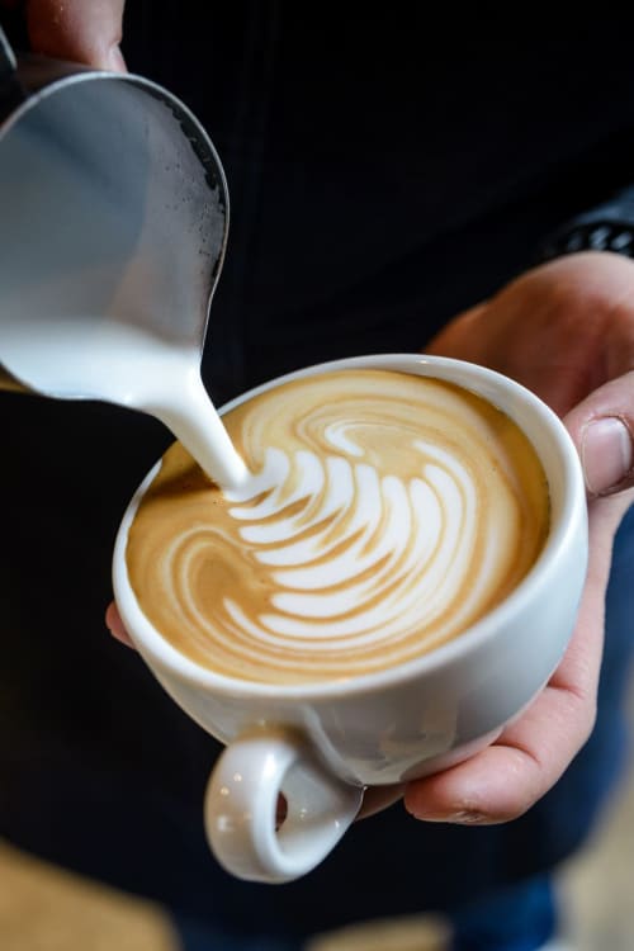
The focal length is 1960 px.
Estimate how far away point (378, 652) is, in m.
0.411
